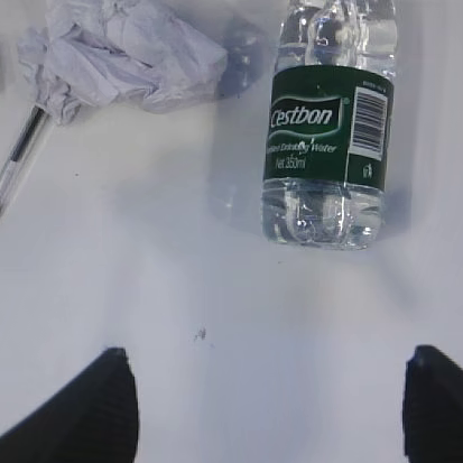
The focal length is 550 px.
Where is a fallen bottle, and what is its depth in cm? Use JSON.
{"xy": [327, 122], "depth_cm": 25.5}
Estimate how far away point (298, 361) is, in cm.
31.0
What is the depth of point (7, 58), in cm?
34.3
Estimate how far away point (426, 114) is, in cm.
30.7
